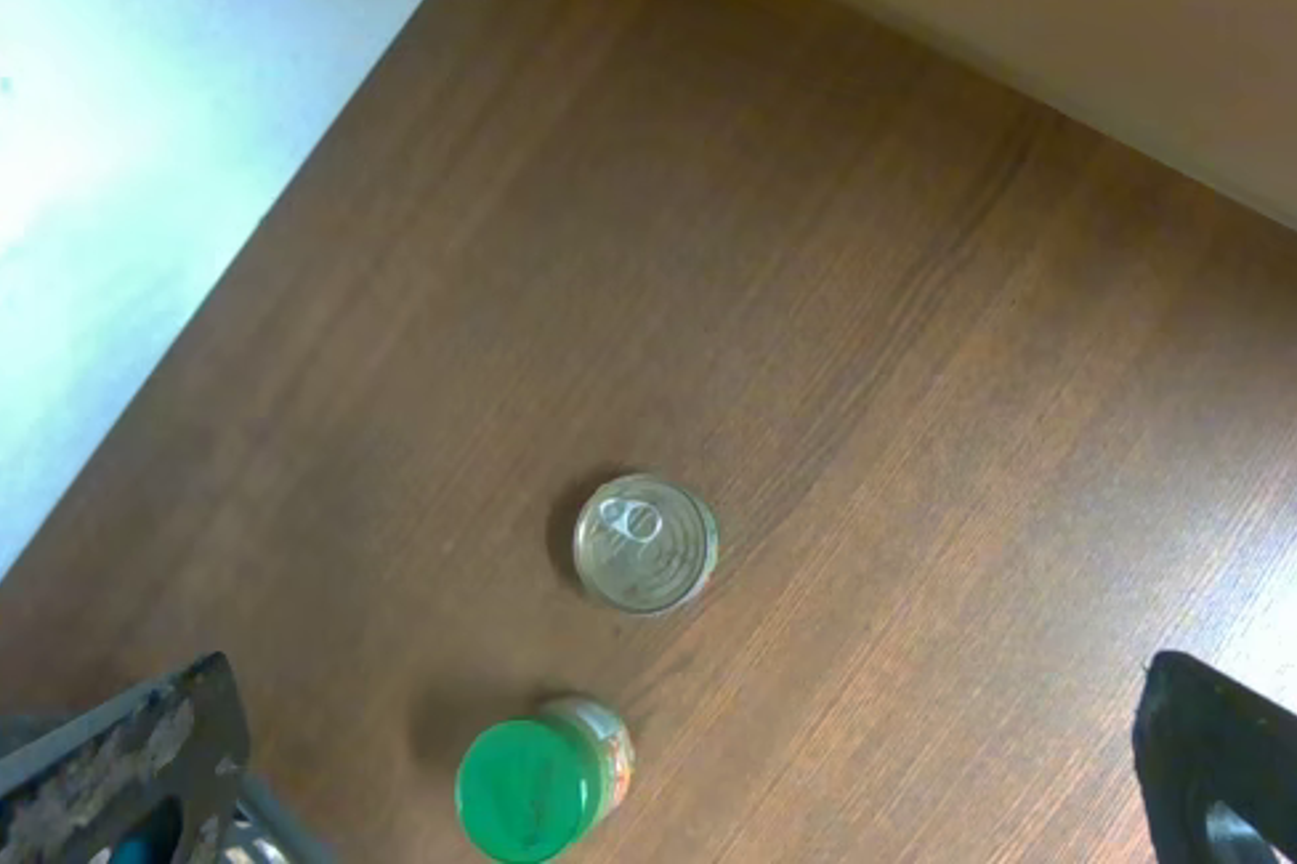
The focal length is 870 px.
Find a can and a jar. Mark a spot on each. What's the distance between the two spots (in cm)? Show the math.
Can: pixel (647, 546), depth ≈ 46.6 cm
Jar: pixel (538, 780), depth ≈ 40.2 cm
Gap across the image ≈ 10.9 cm
Depth gap = 46.6 - 40.2 = 6.4 cm
Straight-line distance = sqrt(gap across the image^2 + depth gap^2) = sqrt(10.9^2 + 6.4^2) = 12.6 cm
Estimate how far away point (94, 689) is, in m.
0.557
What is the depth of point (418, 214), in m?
0.576
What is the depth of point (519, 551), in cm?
51.3
